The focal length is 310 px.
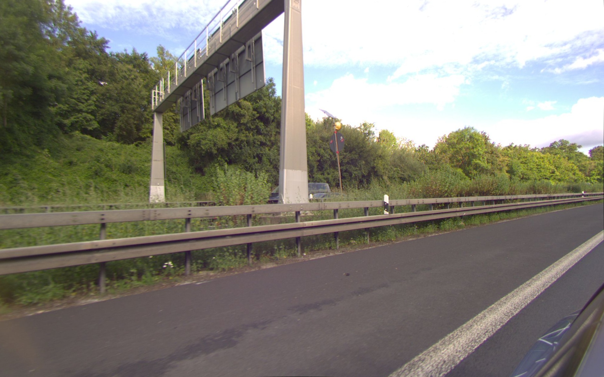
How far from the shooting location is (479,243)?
26.9 feet

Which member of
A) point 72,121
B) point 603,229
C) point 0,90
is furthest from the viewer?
point 72,121

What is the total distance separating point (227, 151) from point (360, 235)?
21.6 m

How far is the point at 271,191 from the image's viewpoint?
7.93 metres

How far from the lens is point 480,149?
193ft

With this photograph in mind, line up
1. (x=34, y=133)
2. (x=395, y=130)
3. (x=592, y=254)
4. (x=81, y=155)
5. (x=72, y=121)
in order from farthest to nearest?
(x=395, y=130)
(x=72, y=121)
(x=81, y=155)
(x=34, y=133)
(x=592, y=254)

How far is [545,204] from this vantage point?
2195 cm

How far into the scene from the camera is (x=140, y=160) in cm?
2886

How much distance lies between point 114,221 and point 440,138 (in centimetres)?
8133

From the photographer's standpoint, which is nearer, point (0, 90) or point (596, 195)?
point (0, 90)

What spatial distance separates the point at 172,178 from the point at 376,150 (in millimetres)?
24074

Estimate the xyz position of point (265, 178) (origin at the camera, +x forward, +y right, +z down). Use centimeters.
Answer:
(822, -86, -17)

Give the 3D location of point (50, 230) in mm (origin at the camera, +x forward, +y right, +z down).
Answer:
(5784, -4584, 808)

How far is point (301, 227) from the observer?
7.01 metres

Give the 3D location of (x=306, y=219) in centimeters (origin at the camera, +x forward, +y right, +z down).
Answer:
(848, 23, 90)

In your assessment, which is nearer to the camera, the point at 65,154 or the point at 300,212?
the point at 300,212

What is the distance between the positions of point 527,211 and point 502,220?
5.04 m

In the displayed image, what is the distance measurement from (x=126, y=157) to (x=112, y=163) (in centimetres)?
198

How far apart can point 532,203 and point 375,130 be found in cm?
5288

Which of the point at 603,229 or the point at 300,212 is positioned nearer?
the point at 300,212

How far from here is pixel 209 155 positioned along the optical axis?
27554mm

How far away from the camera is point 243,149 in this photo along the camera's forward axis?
27.4m

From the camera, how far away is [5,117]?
2111 cm
